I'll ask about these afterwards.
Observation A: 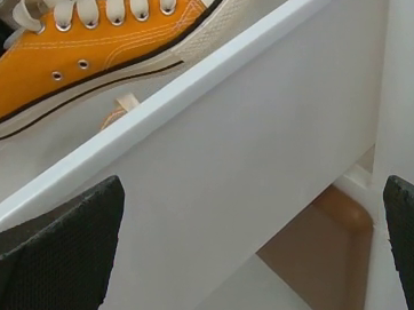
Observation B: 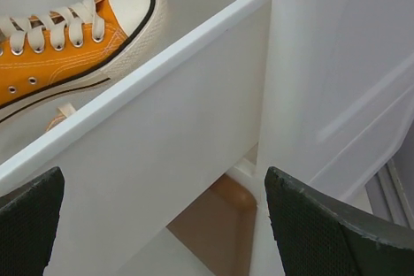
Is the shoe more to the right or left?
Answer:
left
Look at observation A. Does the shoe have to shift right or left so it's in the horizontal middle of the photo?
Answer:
right
